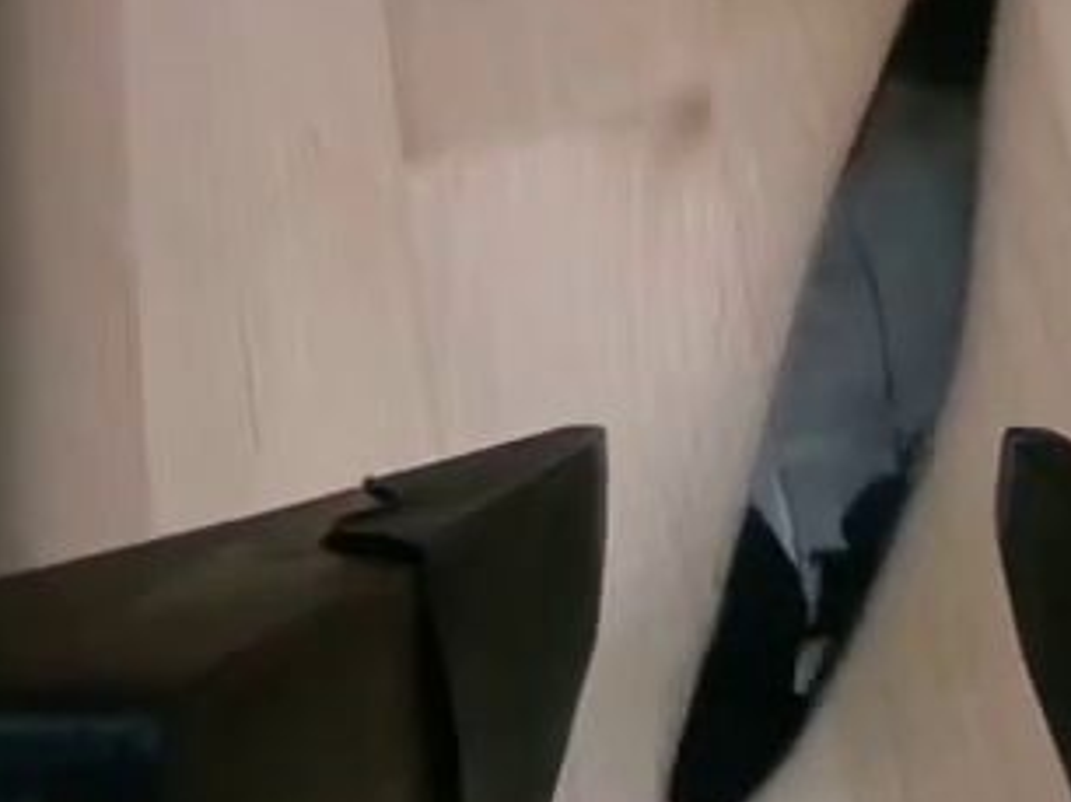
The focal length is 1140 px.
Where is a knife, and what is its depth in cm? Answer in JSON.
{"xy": [869, 362], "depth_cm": 14.7}
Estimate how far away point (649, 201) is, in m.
0.16
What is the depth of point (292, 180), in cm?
17.3
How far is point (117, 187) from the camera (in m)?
0.18
